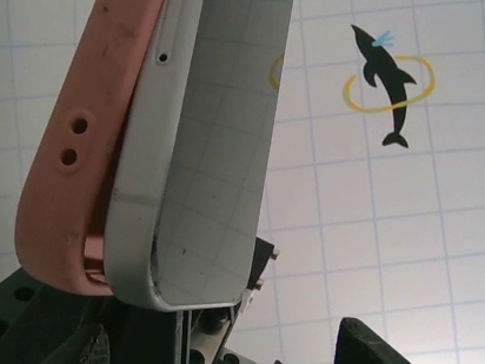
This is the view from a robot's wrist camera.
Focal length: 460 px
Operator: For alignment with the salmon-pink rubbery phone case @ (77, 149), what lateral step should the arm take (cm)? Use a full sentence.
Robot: Seen from the wrist camera, the salmon-pink rubbery phone case @ (77, 149) is offset from the fingertips by 2.0 cm left.
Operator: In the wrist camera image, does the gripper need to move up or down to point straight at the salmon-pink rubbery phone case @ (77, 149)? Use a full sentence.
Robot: In this camera frame, the fingers aim at the salmon-pink rubbery phone case @ (77, 149) once they move up.
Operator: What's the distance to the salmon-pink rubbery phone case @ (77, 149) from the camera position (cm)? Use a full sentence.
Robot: The camera sees the salmon-pink rubbery phone case @ (77, 149) at a depth of 6.3 cm.
